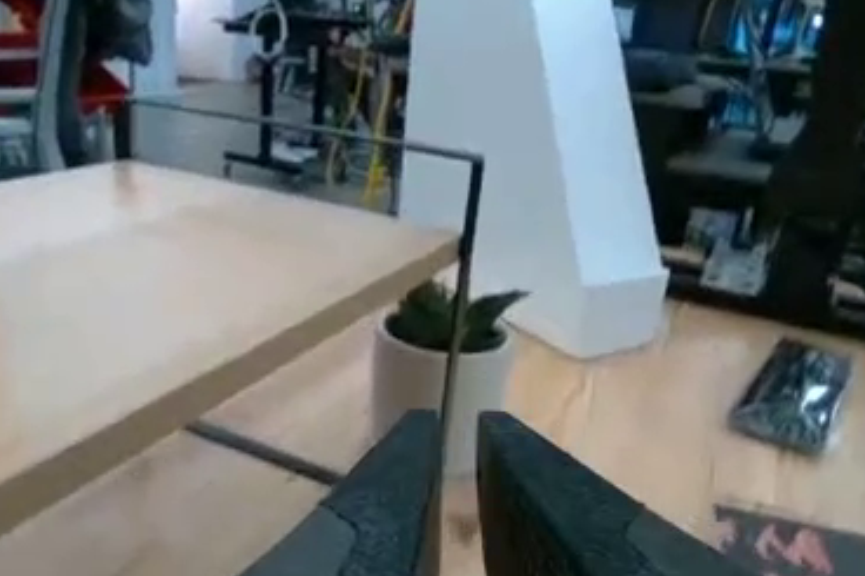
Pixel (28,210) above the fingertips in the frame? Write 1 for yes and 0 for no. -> 1
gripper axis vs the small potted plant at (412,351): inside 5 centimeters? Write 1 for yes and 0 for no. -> 0
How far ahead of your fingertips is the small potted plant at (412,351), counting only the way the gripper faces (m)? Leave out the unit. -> 0.267
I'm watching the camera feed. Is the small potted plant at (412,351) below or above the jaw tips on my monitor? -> above
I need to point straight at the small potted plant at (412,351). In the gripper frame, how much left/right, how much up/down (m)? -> 0.002 to the left, 0.097 down
